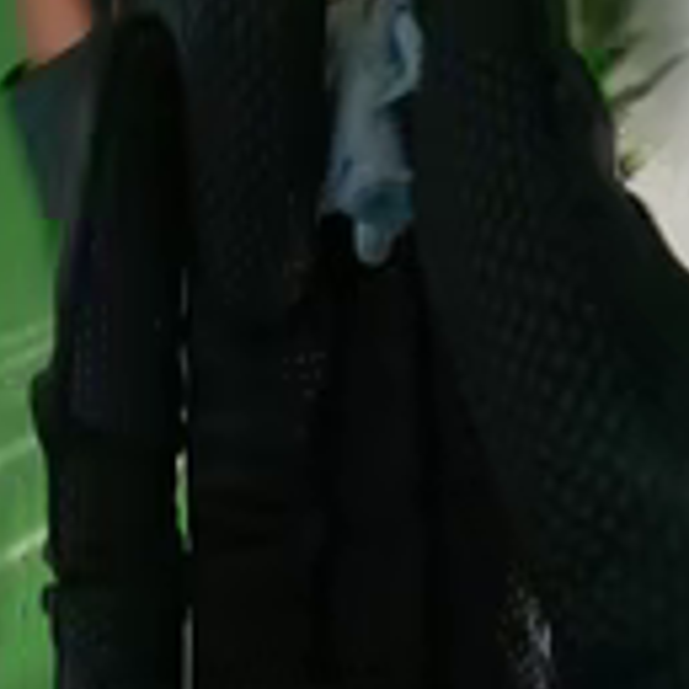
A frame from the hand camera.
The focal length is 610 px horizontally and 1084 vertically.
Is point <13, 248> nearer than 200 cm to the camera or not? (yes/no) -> yes
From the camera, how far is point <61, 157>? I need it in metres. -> roughly 0.677 m
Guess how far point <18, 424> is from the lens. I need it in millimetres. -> roughly 1219 mm
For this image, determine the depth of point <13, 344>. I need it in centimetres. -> roughly 120.2 cm
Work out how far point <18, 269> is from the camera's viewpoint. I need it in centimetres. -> roughly 119.8 cm
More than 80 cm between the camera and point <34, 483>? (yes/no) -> yes
